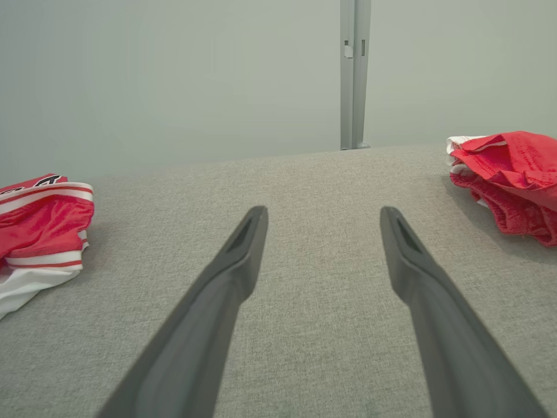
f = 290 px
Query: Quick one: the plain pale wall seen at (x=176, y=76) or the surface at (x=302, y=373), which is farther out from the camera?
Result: the plain pale wall seen at (x=176, y=76)
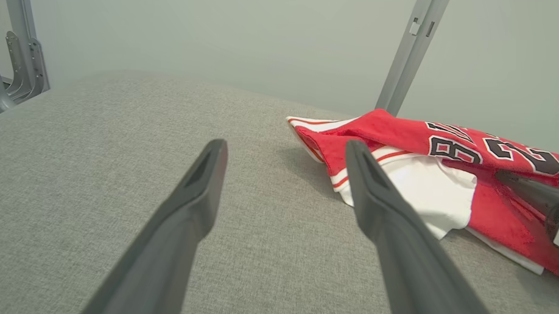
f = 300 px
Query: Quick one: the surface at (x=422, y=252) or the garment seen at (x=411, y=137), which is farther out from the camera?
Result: the garment seen at (x=411, y=137)
